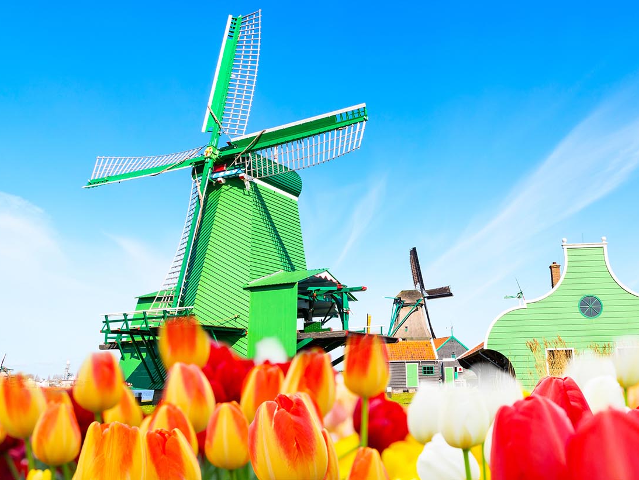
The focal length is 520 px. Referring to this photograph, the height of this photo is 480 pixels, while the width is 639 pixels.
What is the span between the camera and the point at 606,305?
1297 centimetres

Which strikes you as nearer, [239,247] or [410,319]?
[239,247]

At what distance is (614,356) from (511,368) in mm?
12187

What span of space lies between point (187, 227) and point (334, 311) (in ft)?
18.8

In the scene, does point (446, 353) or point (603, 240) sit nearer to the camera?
point (603, 240)

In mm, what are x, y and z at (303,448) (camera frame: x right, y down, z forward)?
(-15, 197, 491)

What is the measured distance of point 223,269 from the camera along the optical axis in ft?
51.1

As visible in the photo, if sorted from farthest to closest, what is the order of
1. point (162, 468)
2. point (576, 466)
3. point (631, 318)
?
point (631, 318), point (162, 468), point (576, 466)

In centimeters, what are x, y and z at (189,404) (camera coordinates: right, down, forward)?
(-18, 23, 72)

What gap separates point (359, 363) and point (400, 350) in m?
27.1

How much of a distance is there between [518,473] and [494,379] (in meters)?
0.49

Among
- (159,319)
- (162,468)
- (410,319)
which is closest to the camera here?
(162,468)

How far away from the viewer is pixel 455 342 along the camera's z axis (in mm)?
32060

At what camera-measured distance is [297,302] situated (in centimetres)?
1570

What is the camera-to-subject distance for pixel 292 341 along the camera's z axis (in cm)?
1370

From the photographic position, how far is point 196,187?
18.0 meters

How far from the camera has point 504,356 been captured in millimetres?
13406

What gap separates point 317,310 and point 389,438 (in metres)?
16.5

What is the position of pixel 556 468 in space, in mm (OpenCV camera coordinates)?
(178, 172, 380)

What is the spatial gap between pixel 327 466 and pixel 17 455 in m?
0.64

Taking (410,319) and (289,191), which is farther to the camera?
(410,319)

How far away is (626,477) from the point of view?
1.14 ft

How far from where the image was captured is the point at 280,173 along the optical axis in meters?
18.0
